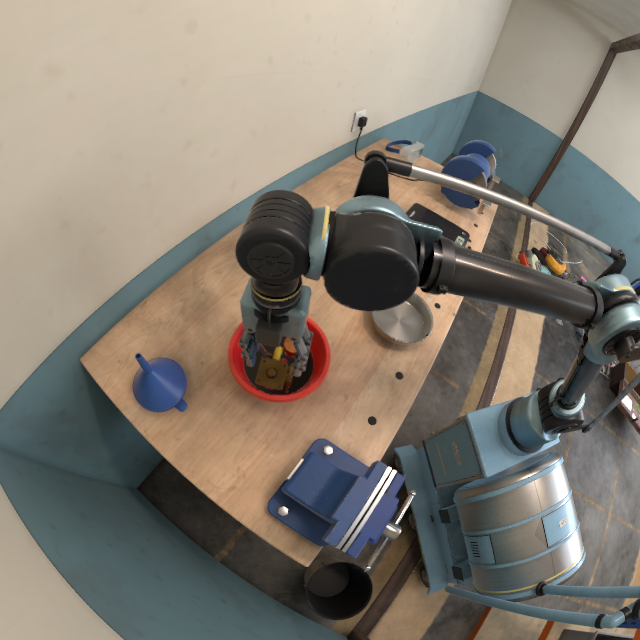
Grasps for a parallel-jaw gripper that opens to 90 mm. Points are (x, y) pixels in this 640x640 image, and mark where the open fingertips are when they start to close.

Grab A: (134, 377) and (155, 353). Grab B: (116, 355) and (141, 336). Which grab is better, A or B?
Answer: A

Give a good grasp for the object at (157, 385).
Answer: [[135, 373], [152, 355]]

